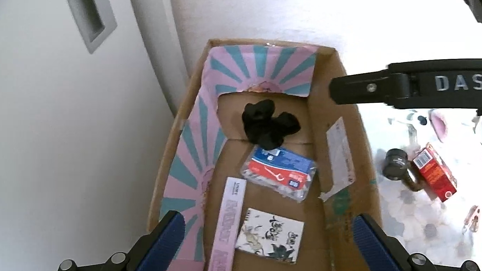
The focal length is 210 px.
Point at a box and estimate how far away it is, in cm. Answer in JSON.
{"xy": [438, 176], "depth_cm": 24.4}
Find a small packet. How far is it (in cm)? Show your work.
Pixel: (282, 170)
Opposite edges: (248, 157), (311, 183)
Size in pixels = sqrt((311 - 248)^2 + (183 - 157)^2) = 68 px
Real size ≈ 8.4 cm
Depth = focal length * real size / size in pixels = 210 * 8.4 / 68 = 25.9 cm
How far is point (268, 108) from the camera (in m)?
0.260
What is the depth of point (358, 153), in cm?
18.3
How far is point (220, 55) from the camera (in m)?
0.247
